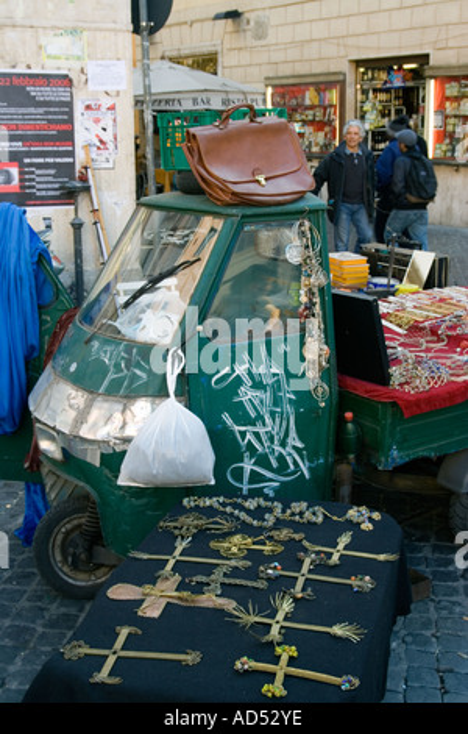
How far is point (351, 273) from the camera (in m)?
6.64
